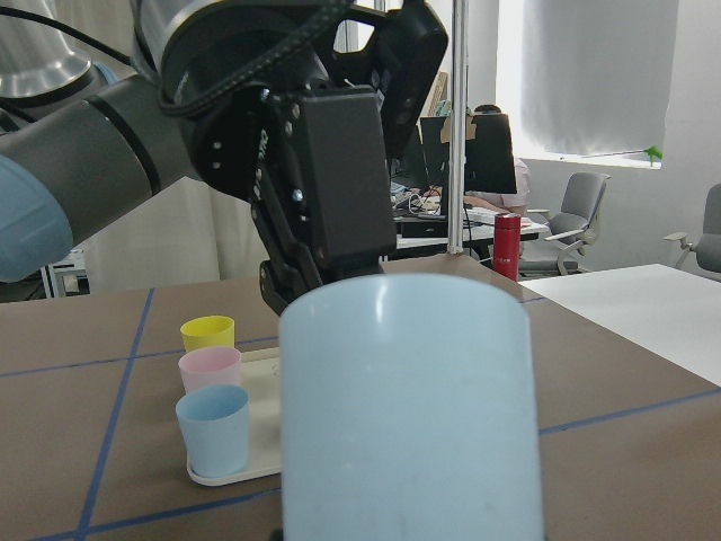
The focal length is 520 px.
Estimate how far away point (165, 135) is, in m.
0.323
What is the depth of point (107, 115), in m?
0.309
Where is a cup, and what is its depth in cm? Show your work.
Location: (201, 425)
Endpoints: (212, 386), (212, 477)
Size in the image = 477 - 386 = 91 px
Real size ~ 9.6 cm
Depth = focal length * real size / size in the image = 520 * 9.6 / 91 = 54.9 cm
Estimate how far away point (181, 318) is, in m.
1.034
